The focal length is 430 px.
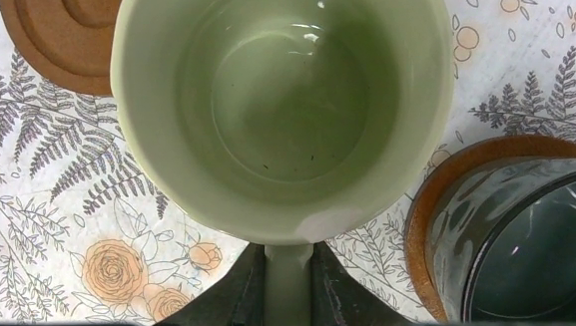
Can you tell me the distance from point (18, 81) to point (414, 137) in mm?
232

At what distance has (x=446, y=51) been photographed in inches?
4.26

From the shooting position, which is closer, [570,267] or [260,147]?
[260,147]

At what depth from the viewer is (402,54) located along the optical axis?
12.0 centimetres

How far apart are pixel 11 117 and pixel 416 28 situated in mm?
235

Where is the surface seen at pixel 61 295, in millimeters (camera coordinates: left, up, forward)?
(136, -80, 254)

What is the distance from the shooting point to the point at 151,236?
24.3cm

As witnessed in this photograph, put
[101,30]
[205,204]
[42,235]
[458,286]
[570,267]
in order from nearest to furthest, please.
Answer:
[205,204] < [458,286] < [570,267] < [101,30] < [42,235]

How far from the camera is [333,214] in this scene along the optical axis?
11.2 cm

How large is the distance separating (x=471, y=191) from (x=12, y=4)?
0.244 meters

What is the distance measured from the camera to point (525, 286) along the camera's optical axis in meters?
0.205

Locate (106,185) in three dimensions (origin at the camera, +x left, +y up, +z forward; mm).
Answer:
(103, -13, 244)

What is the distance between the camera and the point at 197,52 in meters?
0.128

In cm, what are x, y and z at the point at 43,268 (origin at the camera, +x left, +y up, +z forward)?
(14.7, -6.3, 25.4)

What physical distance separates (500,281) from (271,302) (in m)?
0.140

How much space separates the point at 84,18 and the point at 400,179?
0.199 metres

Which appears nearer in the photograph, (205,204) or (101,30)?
(205,204)

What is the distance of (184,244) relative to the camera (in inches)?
9.49

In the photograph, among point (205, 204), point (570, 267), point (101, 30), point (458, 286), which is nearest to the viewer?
point (205, 204)

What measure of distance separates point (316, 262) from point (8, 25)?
0.218 meters

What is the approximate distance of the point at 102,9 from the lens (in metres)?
0.231

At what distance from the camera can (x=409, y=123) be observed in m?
0.115
